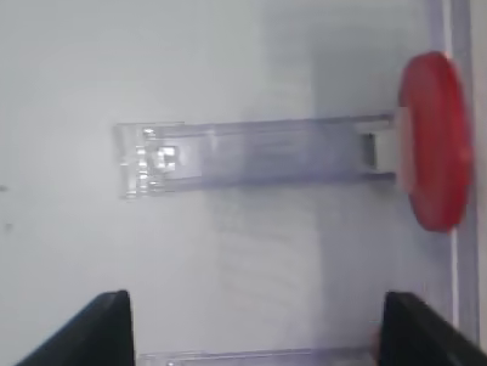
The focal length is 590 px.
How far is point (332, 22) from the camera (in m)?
0.309
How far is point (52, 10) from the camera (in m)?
0.305
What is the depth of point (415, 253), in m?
0.327
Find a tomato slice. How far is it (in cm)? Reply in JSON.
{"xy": [435, 156], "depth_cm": 25.2}
